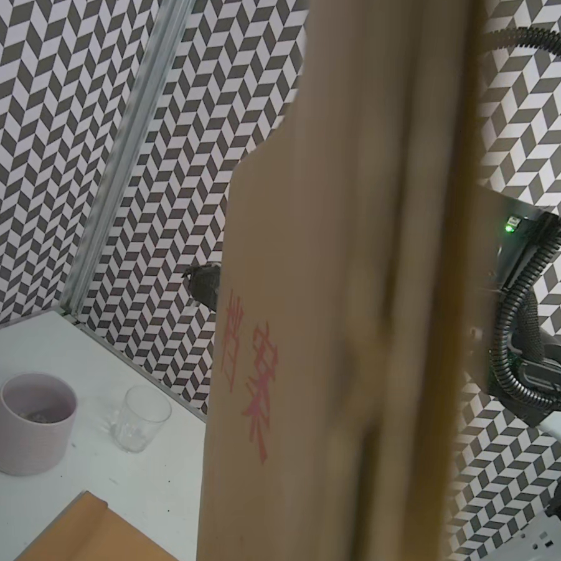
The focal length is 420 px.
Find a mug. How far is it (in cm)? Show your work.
Location: (23, 434)
Edges: (6, 382), (30, 474)
Apparent size = sqrt((30 - 6)^2 + (474 - 382)^2) = 95 px
Physical size: about 11.4 cm
Depth = focal length * physical size / apparent size = 420 * 11.4 / 95 = 50.4 cm
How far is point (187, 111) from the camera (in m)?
0.69
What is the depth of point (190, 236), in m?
0.76
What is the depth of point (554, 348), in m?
0.30
